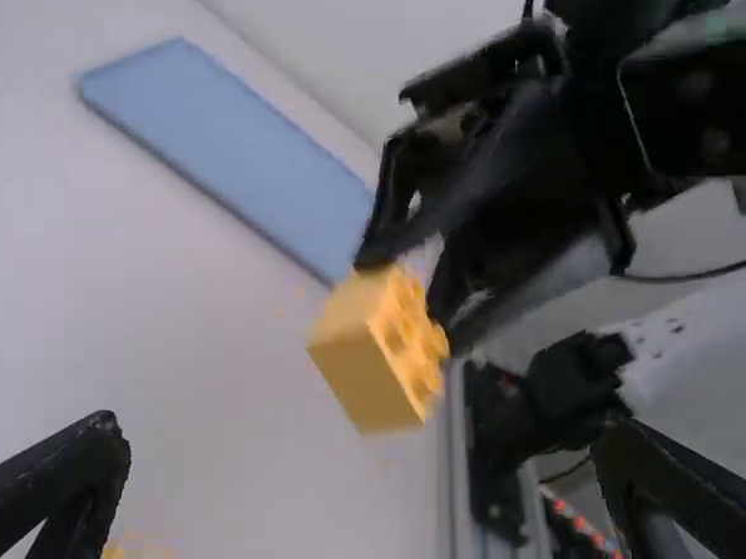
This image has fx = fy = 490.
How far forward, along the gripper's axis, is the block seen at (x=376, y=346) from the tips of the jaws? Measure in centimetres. about 2.1 centimetres
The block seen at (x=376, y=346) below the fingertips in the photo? no
